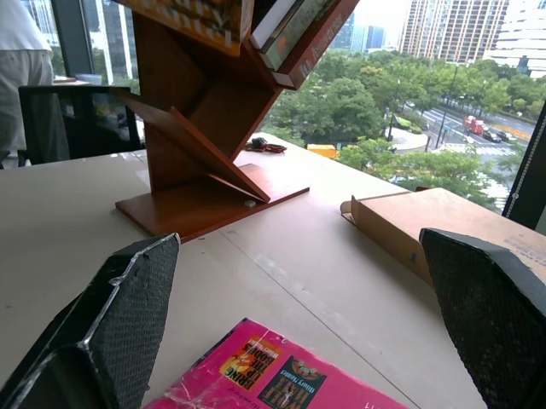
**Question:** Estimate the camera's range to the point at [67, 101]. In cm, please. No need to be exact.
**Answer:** Around 107 cm.

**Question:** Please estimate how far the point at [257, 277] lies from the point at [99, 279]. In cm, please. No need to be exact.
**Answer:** About 33 cm, straight-line.

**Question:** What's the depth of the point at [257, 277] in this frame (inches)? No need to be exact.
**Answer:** 15 in or so.

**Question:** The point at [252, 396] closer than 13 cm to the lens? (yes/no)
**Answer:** no

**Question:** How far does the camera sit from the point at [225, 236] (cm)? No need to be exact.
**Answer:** Looks like 46 cm.

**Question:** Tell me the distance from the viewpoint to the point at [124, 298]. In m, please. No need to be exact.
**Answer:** Maybe 0.07 m.

